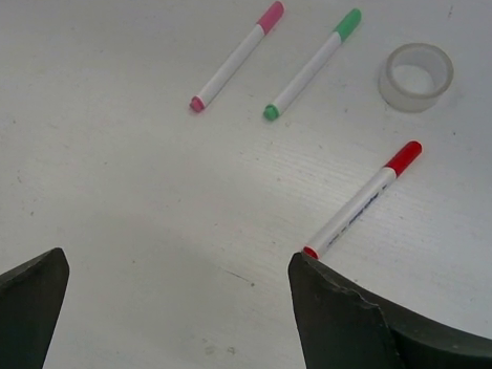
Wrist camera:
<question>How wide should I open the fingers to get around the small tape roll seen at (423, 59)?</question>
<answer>5.5 cm</answer>
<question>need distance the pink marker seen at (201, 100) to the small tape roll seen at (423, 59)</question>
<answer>17.8 cm</answer>
